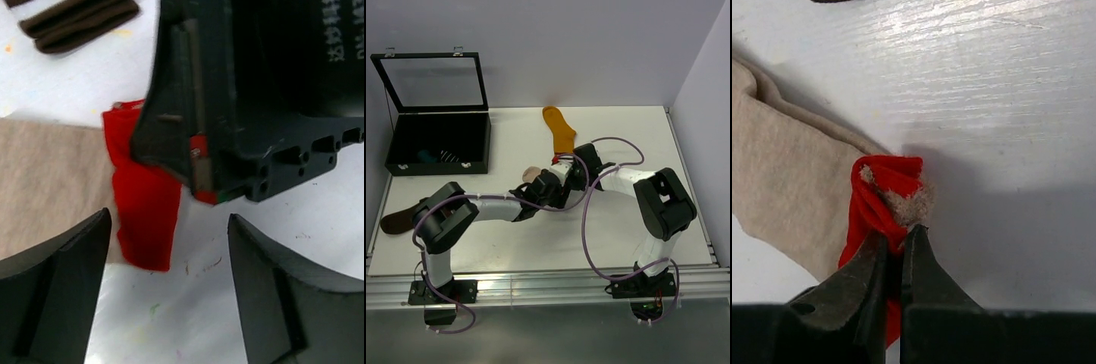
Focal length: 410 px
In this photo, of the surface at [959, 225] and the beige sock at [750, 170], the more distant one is the beige sock at [750, 170].
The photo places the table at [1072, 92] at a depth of 0.117 m.
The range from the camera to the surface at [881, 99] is 0.153 m.
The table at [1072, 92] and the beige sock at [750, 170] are 0.143 m apart.
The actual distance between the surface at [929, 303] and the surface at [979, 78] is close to 0.079 m.
